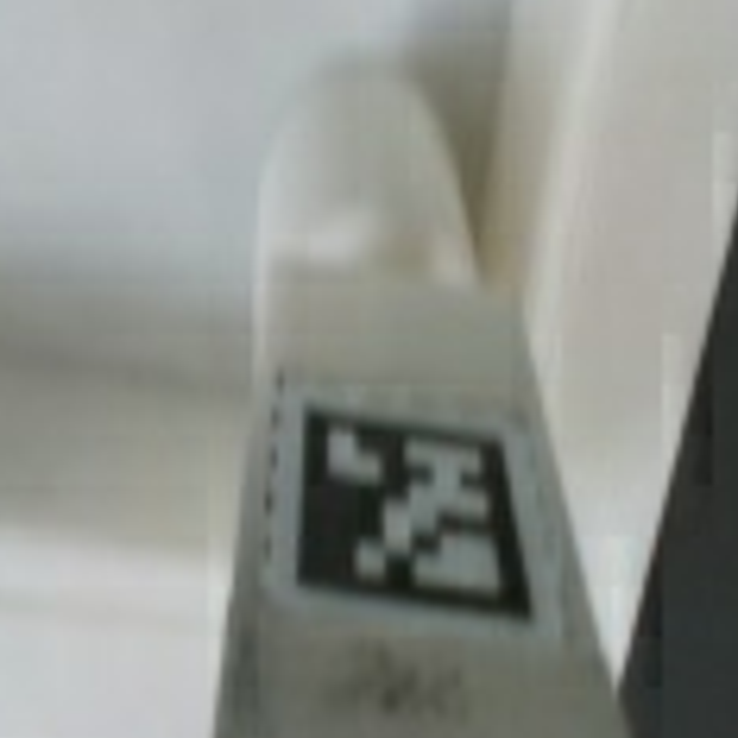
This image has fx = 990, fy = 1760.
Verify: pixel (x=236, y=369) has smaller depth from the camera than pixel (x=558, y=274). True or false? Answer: false
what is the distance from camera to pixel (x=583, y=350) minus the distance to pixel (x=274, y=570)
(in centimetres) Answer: 6.2
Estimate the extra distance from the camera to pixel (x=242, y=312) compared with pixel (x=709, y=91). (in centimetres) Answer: 3.4
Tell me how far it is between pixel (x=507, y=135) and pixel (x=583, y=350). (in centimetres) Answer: 2.2
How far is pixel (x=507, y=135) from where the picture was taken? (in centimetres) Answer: 14.9
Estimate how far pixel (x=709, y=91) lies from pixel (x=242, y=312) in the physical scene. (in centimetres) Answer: 7.4
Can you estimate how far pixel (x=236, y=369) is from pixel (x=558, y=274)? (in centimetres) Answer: 5.6
